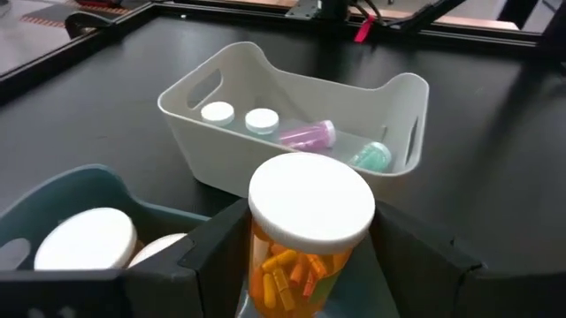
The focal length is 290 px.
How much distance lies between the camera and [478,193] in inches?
10.21

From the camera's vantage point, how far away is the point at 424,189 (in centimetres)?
26.1

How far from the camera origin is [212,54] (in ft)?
1.51

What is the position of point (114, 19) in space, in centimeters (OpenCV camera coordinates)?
(-30.9, -25.7, 51.2)

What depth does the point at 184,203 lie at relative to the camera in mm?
249

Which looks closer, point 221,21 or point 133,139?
point 133,139

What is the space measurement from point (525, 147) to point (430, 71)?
17.4 centimetres

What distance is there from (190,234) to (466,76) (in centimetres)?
46.6

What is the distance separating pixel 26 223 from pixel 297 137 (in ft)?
0.68

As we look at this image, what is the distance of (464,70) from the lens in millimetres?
427

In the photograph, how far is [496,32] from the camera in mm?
489

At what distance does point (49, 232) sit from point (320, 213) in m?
0.16

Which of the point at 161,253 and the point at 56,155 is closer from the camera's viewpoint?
the point at 161,253

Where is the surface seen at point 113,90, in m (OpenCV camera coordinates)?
(-0.230, -0.095, 0.379)

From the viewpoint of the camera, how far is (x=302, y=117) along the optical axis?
0.32 meters

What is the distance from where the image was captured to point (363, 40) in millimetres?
492

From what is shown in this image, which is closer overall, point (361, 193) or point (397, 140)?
point (361, 193)

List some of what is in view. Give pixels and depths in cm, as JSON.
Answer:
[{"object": "white cap", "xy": [309, 205], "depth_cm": 9.1}]
